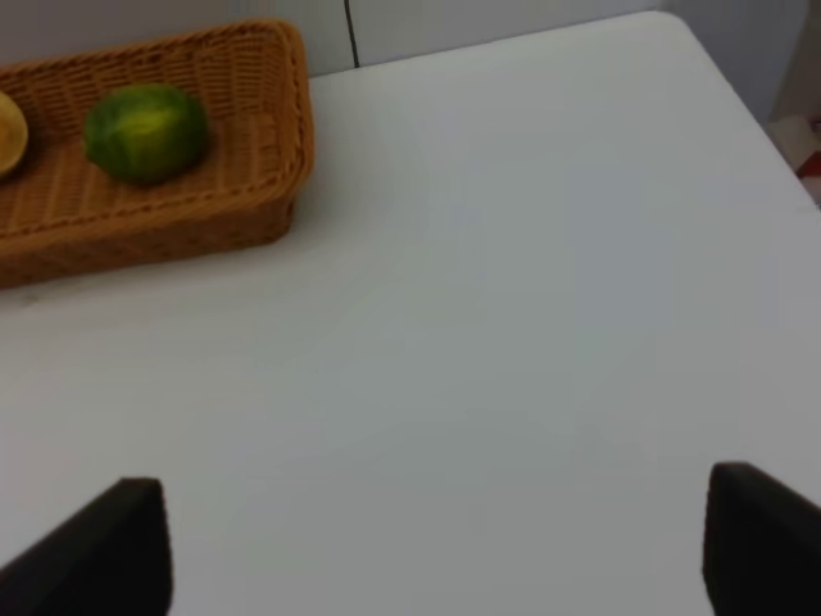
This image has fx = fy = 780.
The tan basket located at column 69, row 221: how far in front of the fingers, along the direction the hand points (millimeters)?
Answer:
361 mm.
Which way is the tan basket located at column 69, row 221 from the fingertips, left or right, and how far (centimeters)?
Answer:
19.6 cm to the left.
